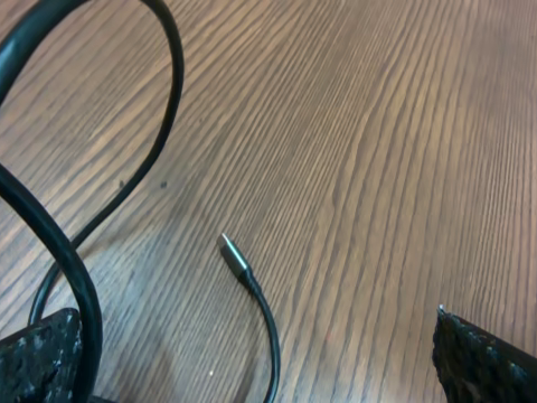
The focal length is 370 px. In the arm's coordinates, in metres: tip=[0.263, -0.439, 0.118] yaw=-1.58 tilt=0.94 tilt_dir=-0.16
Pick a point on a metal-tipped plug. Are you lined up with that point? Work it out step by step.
Metal-tipped plug: pixel (234, 258)
Where the gripper would land if lowered straight down: (216, 359)
Error right in the picture ≈ 0.006 m
Error up in the picture ≈ 0.059 m
Picture right, in the arm's axes = (cos(yaw), sin(yaw)) = (cos(-1.58), sin(-1.58)) = (-0.009, -1.000)
Picture up, in the arm's axes = (-sin(yaw), cos(yaw)) = (1.000, -0.009)
Move = error right × picture right + error up × picture up = 0.006 × (-0.009, -1.000) + 0.059 × (1.000, -0.009) = (0.059, -0.007) m
Target = tip + move = (0.263, -0.439) + (0.059, -0.007) = (0.322, -0.446) m
Distance to move = √(0.059² + (-0.007)²) = 0.059 m
Lined up (within 0.02 m)? 0.059 ≥ 0.02, so no
